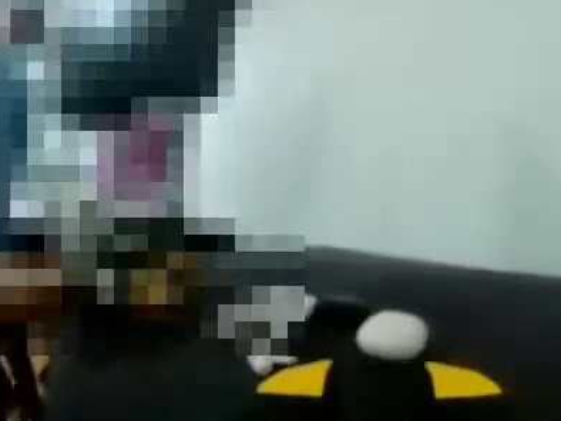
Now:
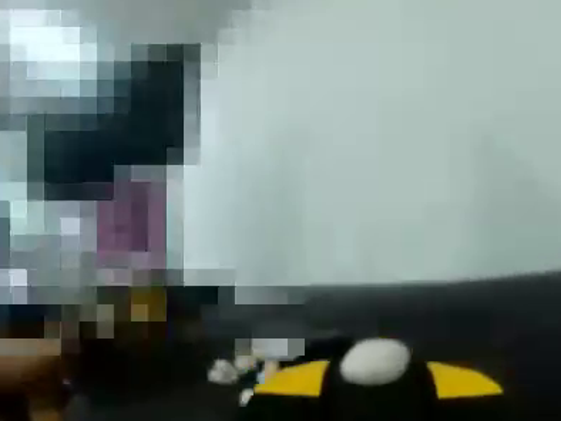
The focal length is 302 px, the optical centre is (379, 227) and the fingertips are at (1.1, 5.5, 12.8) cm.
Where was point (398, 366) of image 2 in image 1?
[417, 343]
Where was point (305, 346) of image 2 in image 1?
[316, 306]
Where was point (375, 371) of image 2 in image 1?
[393, 346]
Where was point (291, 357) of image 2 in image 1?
[301, 321]
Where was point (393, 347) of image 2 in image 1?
[412, 323]
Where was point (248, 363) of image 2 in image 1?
[255, 314]
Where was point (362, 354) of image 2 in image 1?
[379, 327]
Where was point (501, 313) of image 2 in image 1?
[515, 309]
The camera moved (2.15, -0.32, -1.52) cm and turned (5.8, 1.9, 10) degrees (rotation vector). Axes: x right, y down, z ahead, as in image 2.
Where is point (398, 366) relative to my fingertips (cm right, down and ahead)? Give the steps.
Match in image 1: (417, 343)
Lens distortion: too large to triangulate
Depth by eye: about 21.3 cm
Right of the camera: about 1.4 cm
Down from the camera: about 10.6 cm
From the fingertips = (right, down, depth) - fingertips = (1.4, 10.6, 21.3) - (1.1, 5.5, 12.8) = (0.3, 5.1, 8.5) cm
Between the fingers? no
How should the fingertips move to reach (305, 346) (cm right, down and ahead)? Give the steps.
Match in image 1: (316, 306)
Lens distortion: too large to triangulate
Depth by eye: about 29.9 cm
Right of the camera: about -7.9 cm
Down from the camera: about 12.8 cm
From the fingertips = (right, down, depth) - fingertips = (-7.9, 12.8, 29.9) - (1.1, 5.5, 12.8) = (-9.0, 7.3, 17.1) cm
Between the fingers? no
